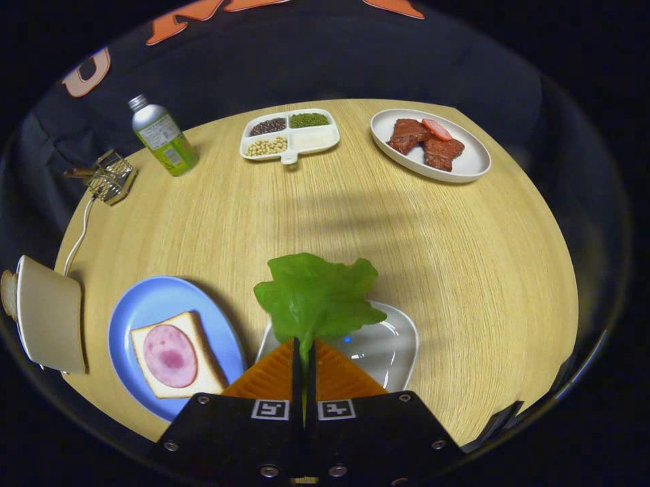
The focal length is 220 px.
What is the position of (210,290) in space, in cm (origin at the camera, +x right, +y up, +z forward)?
(-12.2, -5.8, 21.1)

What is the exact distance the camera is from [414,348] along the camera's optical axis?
163 millimetres

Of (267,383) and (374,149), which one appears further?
(374,149)

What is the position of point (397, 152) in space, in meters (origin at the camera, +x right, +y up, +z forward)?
(0.095, 0.134, 0.253)

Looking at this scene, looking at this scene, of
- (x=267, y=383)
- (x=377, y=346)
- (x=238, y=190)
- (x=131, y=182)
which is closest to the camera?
(x=267, y=383)

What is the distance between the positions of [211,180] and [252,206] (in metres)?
0.107

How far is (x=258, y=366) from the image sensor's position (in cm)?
9.6

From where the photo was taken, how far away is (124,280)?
0.220 m

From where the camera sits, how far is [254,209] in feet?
0.848

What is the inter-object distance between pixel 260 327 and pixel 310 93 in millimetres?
571

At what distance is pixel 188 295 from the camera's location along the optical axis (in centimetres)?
19.4

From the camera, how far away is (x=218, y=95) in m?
0.396

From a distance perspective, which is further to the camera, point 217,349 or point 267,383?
point 217,349

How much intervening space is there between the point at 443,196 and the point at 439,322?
0.174 metres

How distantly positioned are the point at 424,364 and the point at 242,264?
0.220 meters

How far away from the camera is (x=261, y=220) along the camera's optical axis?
25.0 centimetres

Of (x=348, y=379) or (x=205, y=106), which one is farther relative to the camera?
(x=205, y=106)

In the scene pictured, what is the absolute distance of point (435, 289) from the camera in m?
0.197

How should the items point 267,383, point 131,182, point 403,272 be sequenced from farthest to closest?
point 131,182 > point 403,272 > point 267,383

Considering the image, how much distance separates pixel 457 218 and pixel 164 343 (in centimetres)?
36.2

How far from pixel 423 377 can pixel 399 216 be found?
0.640 feet

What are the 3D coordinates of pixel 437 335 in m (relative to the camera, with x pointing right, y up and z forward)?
(0.110, -0.098, 0.175)

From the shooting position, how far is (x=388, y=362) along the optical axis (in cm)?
16.5
